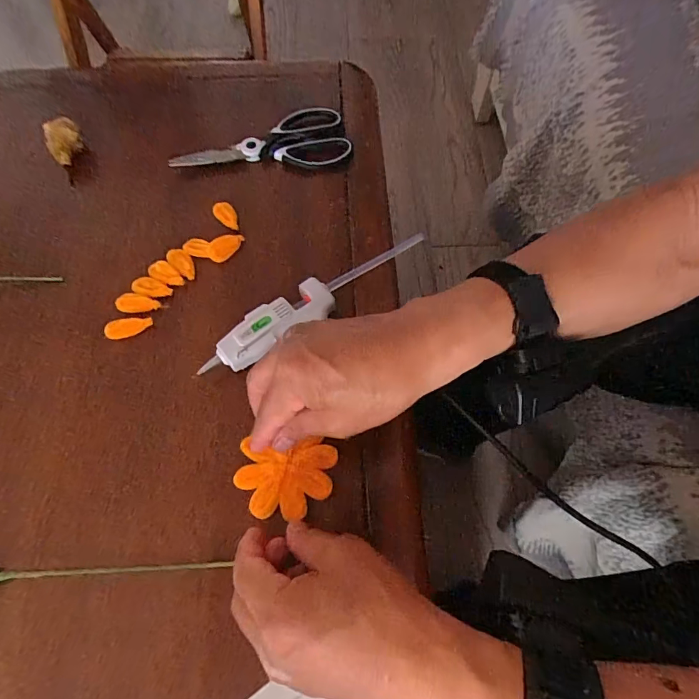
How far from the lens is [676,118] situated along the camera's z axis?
52.7 centimetres

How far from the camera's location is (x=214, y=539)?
1.064 ft

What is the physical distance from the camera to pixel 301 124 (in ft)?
1.604

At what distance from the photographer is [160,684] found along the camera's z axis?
29.0cm

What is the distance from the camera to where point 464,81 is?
98.4cm

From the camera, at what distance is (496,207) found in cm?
78.1

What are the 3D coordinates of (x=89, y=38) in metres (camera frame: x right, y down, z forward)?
(-0.462, -0.552, 0.759)

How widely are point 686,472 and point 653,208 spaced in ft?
0.990

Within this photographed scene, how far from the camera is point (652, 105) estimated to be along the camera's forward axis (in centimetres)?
53.5

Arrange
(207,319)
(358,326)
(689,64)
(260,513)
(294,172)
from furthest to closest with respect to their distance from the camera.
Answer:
1. (689,64)
2. (294,172)
3. (207,319)
4. (260,513)
5. (358,326)

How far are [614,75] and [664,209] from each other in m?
0.429

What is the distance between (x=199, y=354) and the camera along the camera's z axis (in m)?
0.384

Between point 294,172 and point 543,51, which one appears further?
point 543,51

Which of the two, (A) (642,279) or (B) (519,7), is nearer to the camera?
(A) (642,279)

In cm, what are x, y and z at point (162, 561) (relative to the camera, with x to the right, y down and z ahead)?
(-13.9, 15.8, 31.9)

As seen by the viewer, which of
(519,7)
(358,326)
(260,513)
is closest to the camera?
(358,326)

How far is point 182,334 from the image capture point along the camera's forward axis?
39.7 centimetres

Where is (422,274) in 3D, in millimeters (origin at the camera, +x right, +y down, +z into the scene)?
(161, -164, 938)

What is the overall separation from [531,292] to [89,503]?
372 millimetres

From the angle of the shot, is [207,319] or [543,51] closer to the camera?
[207,319]

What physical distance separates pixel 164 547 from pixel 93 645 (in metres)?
0.074

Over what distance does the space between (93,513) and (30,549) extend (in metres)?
0.047

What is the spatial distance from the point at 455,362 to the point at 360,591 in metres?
0.141
